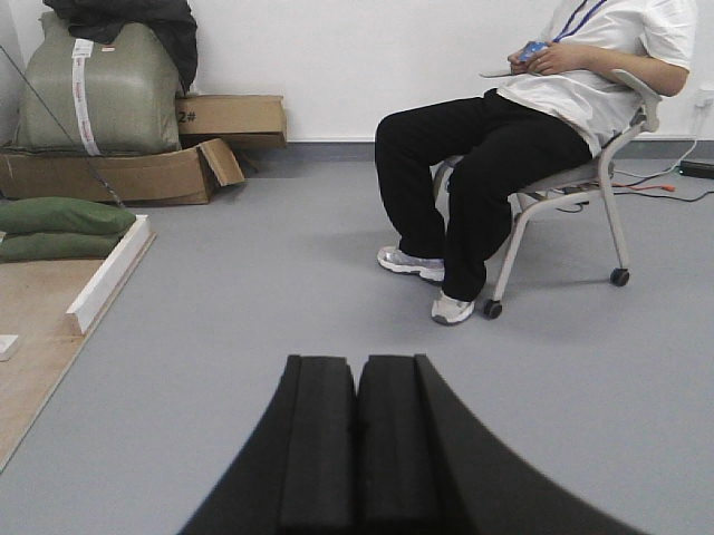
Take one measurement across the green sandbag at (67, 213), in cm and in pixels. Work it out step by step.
Real span ≈ 12.1 cm
Opposite edges: (67, 230), (68, 197)
Span in the image = √((68 − 67)² + (230 − 197)²) = 33 px
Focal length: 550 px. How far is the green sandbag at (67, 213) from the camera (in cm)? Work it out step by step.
Distance = focal length × real span / span in the image = 550 × 12.1 / 33 = 201.7 cm
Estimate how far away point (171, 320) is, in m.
1.677
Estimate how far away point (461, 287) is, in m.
1.628
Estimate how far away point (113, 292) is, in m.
1.783
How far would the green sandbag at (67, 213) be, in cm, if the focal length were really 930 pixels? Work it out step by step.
Distance = focal length × real span / span in the image = 930 × 12.1 / 33 = 341.0 cm
